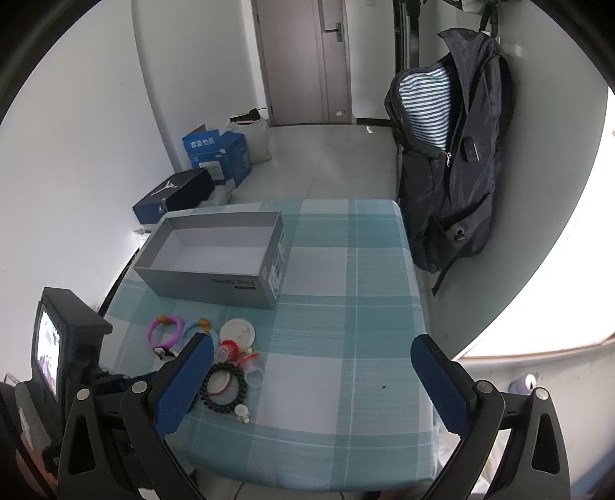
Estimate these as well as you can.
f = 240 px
The image puts pixel (338, 459) at a depth of 15.2 cm.
The image puts pixel (307, 142) at a depth of 168.6 cm.
The image puts pixel (437, 332) at a depth of 58.6 cm.
The image puts pixel (410, 275) at a depth of 26.8 cm.
The image puts pixel (394, 247) at a depth of 30.0 cm.
